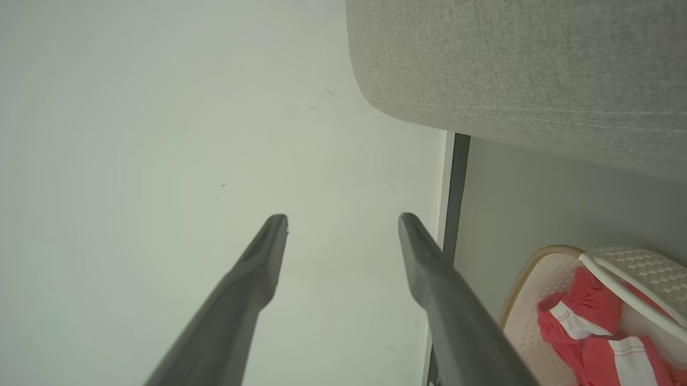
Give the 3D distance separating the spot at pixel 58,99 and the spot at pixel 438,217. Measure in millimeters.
About 862 mm.
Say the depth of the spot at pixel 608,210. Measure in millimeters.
The camera is 403 mm from the spot at pixel 608,210.
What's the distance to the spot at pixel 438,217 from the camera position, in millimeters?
It's 762 mm away.
